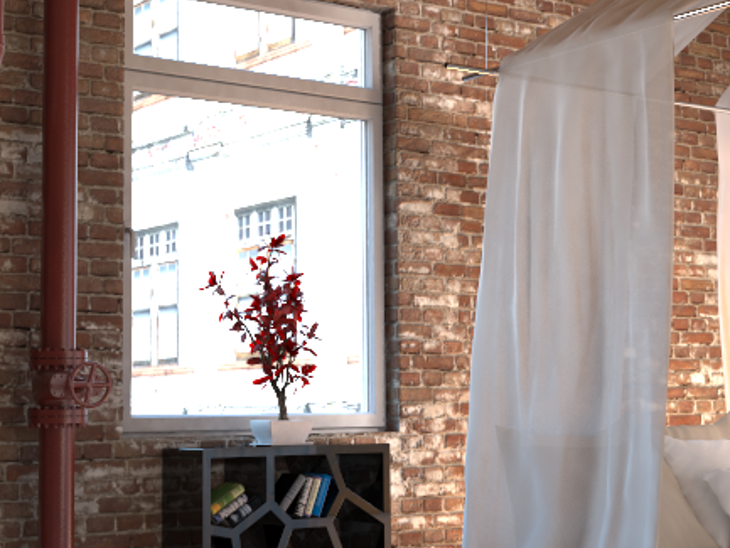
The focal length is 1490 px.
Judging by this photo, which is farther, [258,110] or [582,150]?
[258,110]

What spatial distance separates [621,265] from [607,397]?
406 mm

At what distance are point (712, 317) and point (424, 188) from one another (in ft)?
6.28

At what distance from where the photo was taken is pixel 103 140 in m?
5.49

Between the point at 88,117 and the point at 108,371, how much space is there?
940 millimetres

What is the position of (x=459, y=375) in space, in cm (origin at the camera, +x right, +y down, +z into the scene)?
(41, 44, 643)

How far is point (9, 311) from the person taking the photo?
5.22 metres

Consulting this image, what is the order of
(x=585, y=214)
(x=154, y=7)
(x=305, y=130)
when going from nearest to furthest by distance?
1. (x=585, y=214)
2. (x=154, y=7)
3. (x=305, y=130)

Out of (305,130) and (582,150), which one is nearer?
(582,150)

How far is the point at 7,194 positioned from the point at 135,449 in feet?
3.42

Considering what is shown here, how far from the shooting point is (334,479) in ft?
18.5

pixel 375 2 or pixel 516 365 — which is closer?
pixel 516 365

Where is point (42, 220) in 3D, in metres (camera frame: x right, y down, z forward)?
(-1.11, -0.19, 5.12)

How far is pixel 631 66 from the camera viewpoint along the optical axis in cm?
443

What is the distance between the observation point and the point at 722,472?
4.96 meters

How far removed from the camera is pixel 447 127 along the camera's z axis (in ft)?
21.3

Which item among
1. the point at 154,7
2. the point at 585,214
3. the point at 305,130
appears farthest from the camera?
the point at 305,130

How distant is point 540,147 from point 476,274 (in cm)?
189

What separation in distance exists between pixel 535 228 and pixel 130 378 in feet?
5.77

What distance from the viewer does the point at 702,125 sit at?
751 cm

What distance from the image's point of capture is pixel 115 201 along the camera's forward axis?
5.50m

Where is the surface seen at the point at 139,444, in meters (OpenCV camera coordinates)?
(-0.83, 0.63, 5.48)

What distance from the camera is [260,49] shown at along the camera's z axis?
6.05 m
